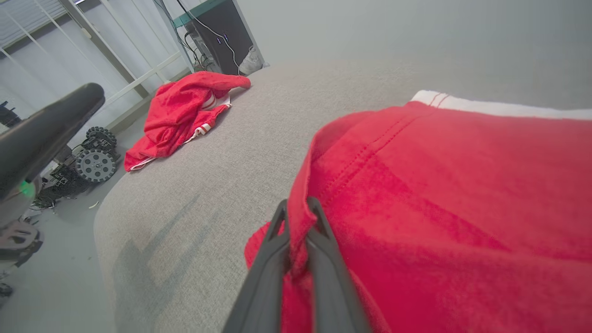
<question>I need the actual distance from point (265, 56) to point (344, 34), not the on-screen one. Tell me briefly.</question>
<answer>approx 37.6 centimetres</answer>
<question>Compare the depth of point (265, 56) and point (137, 94). Which is farther? Tell me briefly.</question>
<answer>point (137, 94)</answer>
<question>What's the camera depth reading for point (399, 44)? Tell me briefly.</question>
<answer>55.8 centimetres from the camera.</answer>
<question>Judging from the image, how far is point (137, 94) from point (360, 24)? Tell me briefly.</question>
<answer>Just about 215.3 centimetres.</answer>
<question>Which is the more faraway one, point (413, 26) or point (232, 52)? Tell me briefly.</question>
<answer>Point (232, 52) is further.</answer>
